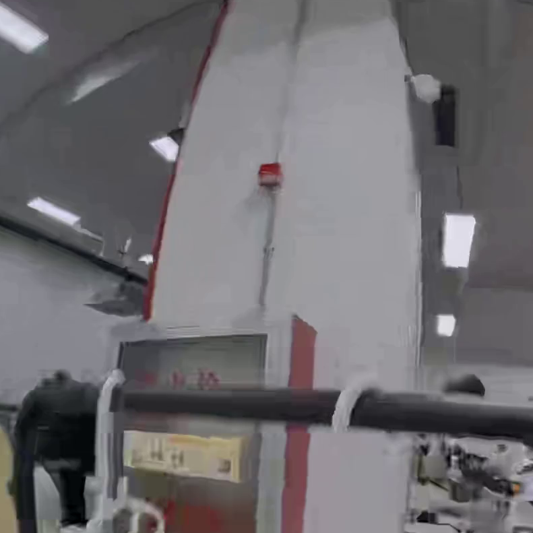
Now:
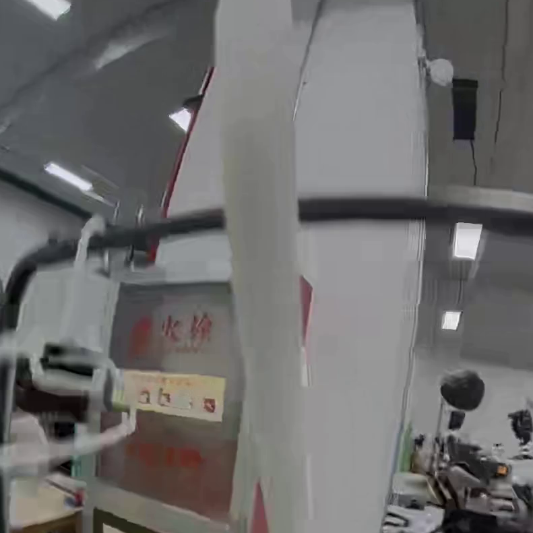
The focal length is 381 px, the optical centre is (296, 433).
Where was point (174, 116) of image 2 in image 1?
[156, 143]
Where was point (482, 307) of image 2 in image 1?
[475, 307]
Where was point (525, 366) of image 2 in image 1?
[523, 362]
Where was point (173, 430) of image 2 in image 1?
[188, 490]
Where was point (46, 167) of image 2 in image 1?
[30, 202]
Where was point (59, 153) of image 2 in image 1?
[42, 188]
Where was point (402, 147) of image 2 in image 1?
[394, 175]
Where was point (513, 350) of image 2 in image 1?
[509, 350]
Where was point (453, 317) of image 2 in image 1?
[447, 321]
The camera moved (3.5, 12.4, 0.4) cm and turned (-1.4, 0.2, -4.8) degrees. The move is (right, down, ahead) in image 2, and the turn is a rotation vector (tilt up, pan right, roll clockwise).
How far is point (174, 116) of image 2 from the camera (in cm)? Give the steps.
Match in image 1: (156, 143)
Lens distortion: too large to triangulate
Estimated depth ≈ 348.5 cm
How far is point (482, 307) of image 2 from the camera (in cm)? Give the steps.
Match in image 1: (475, 307)
Lens distortion: too large to triangulate
Estimated depth ≈ 463.6 cm
